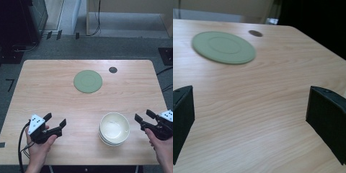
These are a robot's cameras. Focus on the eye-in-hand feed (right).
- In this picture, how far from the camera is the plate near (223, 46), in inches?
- Approximately 14.8 inches.
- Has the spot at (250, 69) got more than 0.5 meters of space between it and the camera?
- No.
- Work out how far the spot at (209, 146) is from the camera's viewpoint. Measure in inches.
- Approximately 7.3 inches.
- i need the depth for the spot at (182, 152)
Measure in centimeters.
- Approximately 16.8 centimeters.
